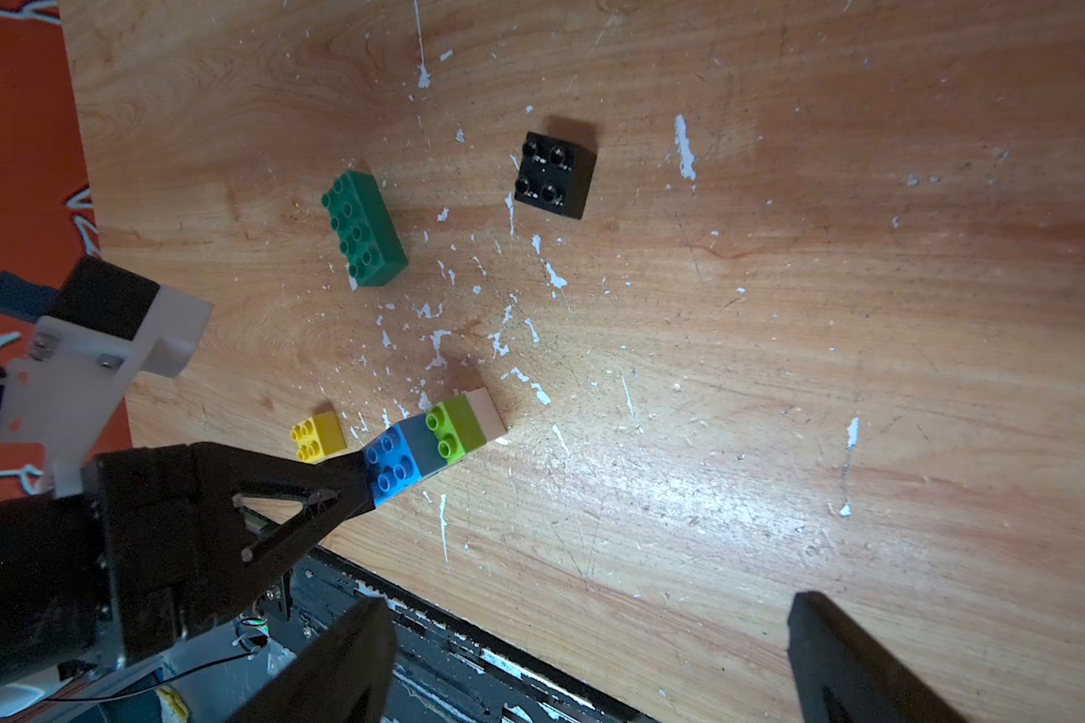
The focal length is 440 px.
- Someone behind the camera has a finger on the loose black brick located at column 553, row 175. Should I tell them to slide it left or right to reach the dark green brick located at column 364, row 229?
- Left
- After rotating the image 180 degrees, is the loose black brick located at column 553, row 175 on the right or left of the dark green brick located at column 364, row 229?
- Left
